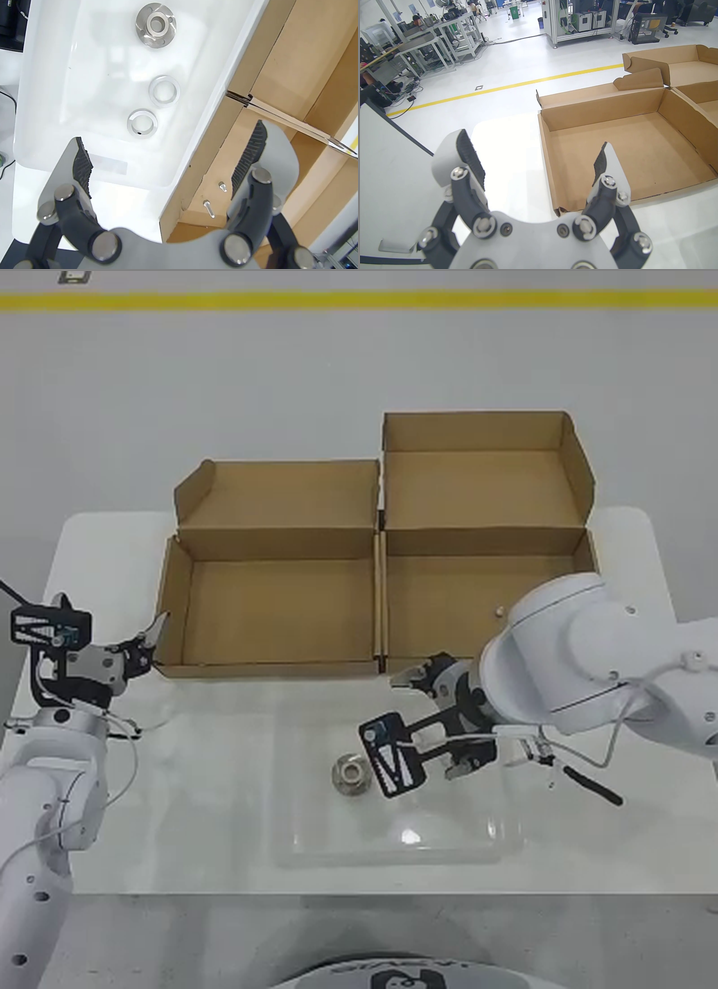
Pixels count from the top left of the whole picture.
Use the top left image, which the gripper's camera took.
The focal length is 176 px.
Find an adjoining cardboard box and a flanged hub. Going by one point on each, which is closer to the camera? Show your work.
Adjoining cardboard box: pixel (219, 146), depth ~ 27.0 cm
Flanged hub: pixel (156, 25), depth ~ 22.7 cm
Comparison: 22.7 < 27.0
Closer to the camera: flanged hub
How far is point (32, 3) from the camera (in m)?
0.14
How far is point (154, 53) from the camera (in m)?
0.26
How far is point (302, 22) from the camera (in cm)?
27.3
